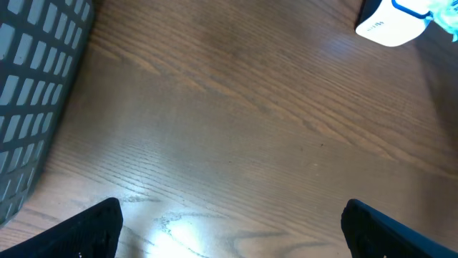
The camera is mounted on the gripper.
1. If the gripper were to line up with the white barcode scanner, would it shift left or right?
right
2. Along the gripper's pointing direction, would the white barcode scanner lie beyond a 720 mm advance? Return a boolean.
False
